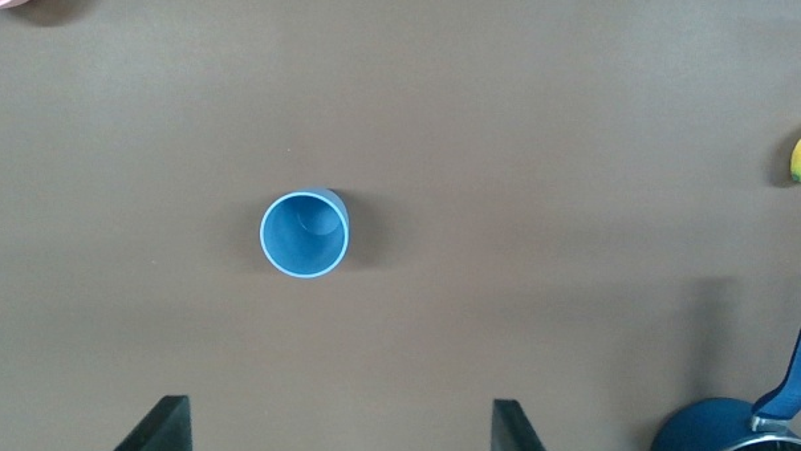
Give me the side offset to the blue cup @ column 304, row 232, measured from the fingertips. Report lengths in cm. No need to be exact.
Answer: Left by 7 centimeters
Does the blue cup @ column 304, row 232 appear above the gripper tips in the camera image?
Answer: Yes
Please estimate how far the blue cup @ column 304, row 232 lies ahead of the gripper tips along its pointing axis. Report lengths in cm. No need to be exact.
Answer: 38 centimeters
